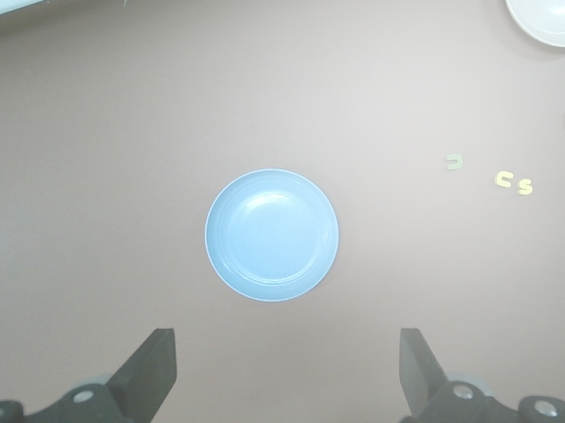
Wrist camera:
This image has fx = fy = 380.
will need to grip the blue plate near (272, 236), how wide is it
Edge to edge, the blue plate near (272, 236) spans 0.200 metres.

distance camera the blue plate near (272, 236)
The blue plate near (272, 236) lies at roughly 0.580 metres from the camera.

